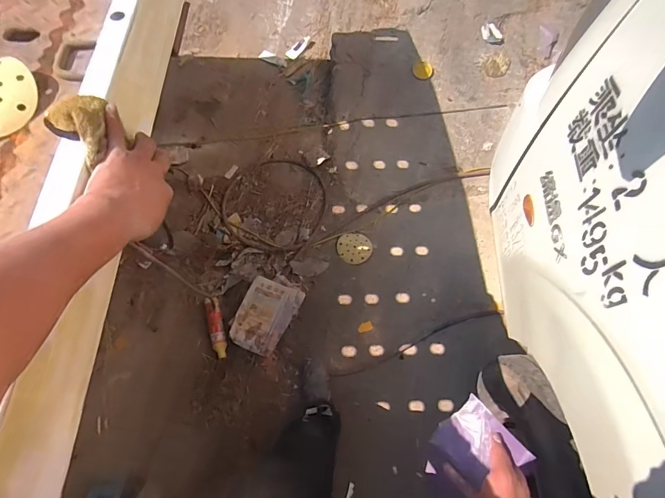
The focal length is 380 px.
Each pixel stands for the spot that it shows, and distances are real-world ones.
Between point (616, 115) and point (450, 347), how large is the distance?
102.5 cm

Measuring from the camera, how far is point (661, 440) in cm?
44.3

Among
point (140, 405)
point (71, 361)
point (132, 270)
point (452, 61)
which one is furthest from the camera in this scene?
point (452, 61)

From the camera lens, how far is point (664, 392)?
1.445ft

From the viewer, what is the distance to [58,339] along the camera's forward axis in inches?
16.92

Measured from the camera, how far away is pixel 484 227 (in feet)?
5.042

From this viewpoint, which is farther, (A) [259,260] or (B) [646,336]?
(A) [259,260]

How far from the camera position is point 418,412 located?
1316mm

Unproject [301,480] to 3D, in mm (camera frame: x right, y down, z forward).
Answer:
(-54, 423, 690)

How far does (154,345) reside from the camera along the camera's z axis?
4.901 feet

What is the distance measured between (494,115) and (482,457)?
1.598 meters

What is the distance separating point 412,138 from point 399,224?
425 millimetres

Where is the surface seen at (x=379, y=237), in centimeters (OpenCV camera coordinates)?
(20.1, -4.7, 156.8)

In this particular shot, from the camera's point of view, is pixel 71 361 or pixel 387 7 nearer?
pixel 71 361

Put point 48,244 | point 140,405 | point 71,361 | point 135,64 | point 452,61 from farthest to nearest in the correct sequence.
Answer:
point 452,61 > point 140,405 > point 135,64 > point 71,361 > point 48,244

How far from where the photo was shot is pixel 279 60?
1909 mm

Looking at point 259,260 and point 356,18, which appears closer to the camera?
point 259,260

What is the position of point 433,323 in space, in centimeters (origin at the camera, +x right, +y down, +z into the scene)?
(39.0, 28.3, 141.2)

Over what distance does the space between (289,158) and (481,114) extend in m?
0.916

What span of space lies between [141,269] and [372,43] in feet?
4.772

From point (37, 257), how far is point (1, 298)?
0.048 metres

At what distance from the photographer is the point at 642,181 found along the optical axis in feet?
1.620

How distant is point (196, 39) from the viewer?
1.984 meters
